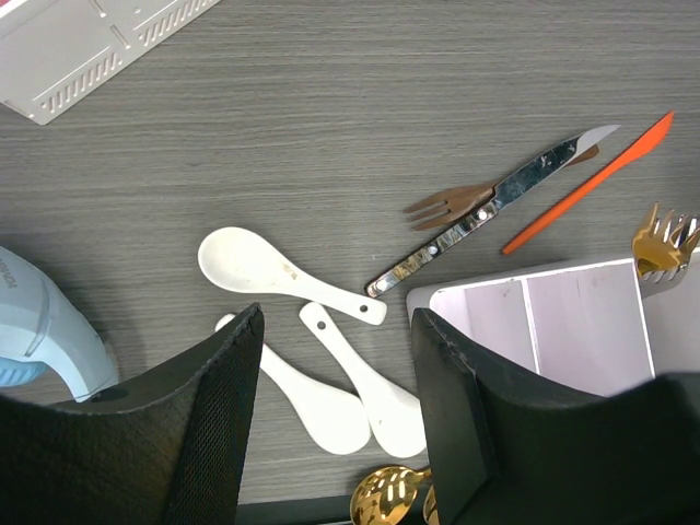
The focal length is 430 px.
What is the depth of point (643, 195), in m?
0.343
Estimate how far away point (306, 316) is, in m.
0.309
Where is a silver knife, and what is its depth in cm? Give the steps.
Position in the image: (514, 186)
Opposite edges: (367, 292), (598, 127)
Span in pixels = √((598 − 367)² + (292 − 127)²) = 284 px
Real span ≈ 22.2 cm
Depth = focal length × real span / span in pixels = 430 × 22.2 / 284 = 33.6 cm
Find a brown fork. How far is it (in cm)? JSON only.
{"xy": [453, 202], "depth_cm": 32.3}
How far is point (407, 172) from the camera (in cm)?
32.5
